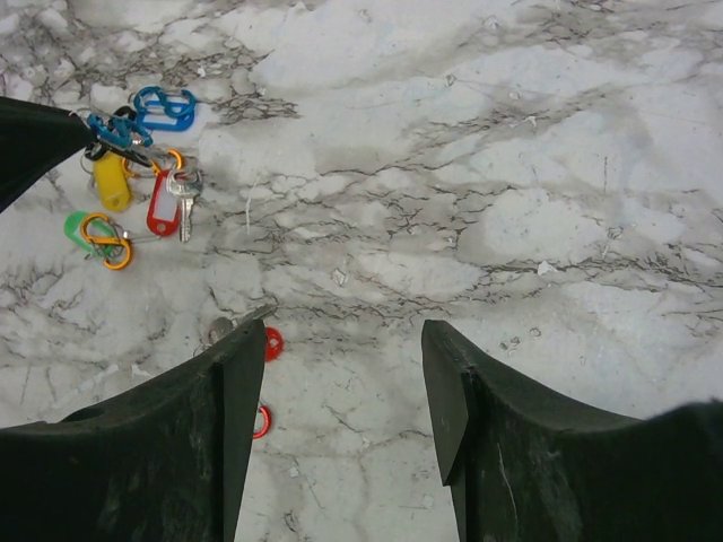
(1) Swinging the camera right or left: which one points it more away from the blue clip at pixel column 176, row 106?
Solution: right
(2) If this picture were projected onto a translucent screen, which side would the blue clip be on for someone watching from behind it: right or left?
Solution: right
(3) If you crop this photo a little at a time from the bottom edge, which of the red-tagged key at pixel column 164, row 215 or the blue clip gets cut off first?
Solution: the red-tagged key
